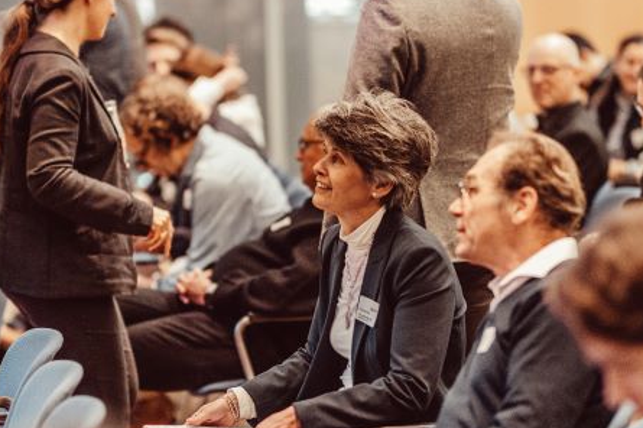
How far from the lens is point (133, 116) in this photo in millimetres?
8514

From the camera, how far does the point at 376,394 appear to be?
15.3 feet

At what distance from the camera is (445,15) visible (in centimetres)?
550

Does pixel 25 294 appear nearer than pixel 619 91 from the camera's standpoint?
Yes

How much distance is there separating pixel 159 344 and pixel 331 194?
292cm

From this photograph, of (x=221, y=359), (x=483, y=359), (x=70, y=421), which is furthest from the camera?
(x=221, y=359)

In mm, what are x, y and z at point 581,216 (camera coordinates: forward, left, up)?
(4163, -453, -4)

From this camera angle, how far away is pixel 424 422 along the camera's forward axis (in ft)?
15.7

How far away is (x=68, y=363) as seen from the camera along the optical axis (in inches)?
159

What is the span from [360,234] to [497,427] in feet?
4.05

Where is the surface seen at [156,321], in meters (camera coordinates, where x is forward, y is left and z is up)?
(7.91, 0.55, -0.36)

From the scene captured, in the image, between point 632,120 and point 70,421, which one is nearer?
point 70,421

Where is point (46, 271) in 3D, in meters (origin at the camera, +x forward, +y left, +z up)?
(5.77, 0.66, -0.14)

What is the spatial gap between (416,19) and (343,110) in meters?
0.57

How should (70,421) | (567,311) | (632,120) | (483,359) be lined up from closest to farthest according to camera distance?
(567,311) < (70,421) < (483,359) < (632,120)

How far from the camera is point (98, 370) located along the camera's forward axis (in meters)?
5.83

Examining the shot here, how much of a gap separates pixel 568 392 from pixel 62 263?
90.8 inches

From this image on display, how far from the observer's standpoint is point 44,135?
18.5 feet

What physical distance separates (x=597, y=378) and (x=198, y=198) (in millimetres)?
4889

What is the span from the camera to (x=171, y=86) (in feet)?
28.0

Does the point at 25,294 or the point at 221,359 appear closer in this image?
the point at 25,294

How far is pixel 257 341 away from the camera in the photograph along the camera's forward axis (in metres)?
7.53

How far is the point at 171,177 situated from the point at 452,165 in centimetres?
340
